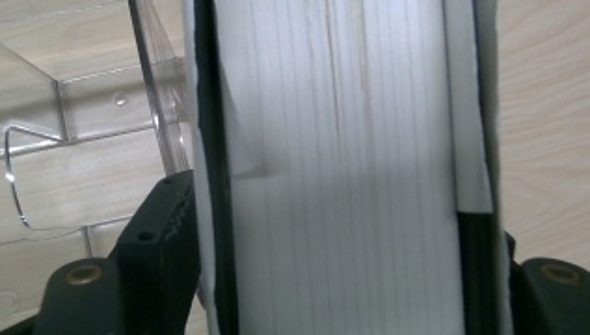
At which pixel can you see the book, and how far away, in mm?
(339, 183), 68 mm

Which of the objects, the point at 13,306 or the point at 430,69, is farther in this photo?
the point at 13,306

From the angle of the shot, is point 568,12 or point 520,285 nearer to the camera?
point 520,285

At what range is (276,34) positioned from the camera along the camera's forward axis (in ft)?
0.216

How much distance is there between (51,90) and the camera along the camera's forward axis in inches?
9.72

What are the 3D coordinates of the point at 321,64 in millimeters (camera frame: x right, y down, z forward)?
(4, -17, 67)

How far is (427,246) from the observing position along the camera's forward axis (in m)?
0.070

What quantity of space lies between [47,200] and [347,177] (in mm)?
242

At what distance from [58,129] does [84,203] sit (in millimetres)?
51

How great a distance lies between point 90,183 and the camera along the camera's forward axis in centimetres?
24.8

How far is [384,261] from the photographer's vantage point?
0.069m

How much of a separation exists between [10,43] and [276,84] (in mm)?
264

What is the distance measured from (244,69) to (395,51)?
2.5 centimetres

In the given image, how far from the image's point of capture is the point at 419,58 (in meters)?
0.069

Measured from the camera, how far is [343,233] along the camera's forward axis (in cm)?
6.8

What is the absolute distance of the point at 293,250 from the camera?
0.067 metres

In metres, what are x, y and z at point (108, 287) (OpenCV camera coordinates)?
(-0.031, 0.020, 0.064)

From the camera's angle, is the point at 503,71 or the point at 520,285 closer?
the point at 520,285
